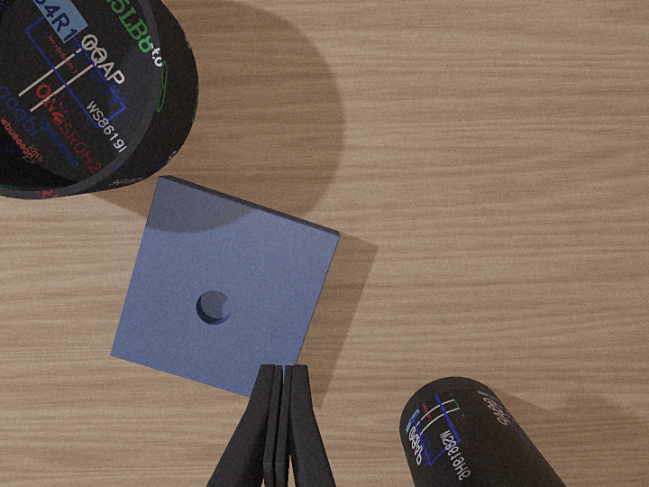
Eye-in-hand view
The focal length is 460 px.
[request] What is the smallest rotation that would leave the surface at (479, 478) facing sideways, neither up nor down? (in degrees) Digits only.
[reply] 0
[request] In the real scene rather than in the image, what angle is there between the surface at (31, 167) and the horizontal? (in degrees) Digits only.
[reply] 88
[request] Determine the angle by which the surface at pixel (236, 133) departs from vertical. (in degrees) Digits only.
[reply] 90
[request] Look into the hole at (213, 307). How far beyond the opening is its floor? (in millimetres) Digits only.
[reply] 10
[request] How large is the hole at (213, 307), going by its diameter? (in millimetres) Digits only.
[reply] 18
